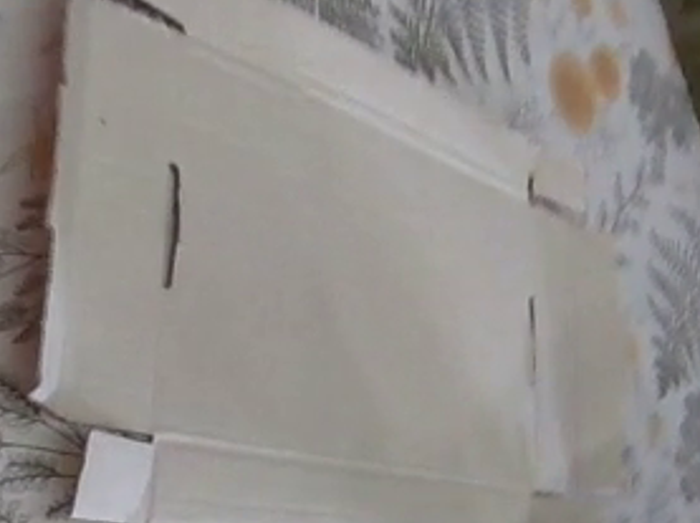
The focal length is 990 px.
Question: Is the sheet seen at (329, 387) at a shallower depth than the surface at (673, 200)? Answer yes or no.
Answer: yes

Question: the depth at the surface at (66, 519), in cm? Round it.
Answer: Somewhere near 26 cm.

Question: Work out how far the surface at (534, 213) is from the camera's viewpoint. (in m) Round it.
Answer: It's roughly 0.46 m from the lens.

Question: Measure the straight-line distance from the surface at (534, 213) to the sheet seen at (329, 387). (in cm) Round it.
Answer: 16 cm or so.

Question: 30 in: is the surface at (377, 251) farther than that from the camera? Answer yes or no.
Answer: no

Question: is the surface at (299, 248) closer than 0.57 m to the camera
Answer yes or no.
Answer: yes

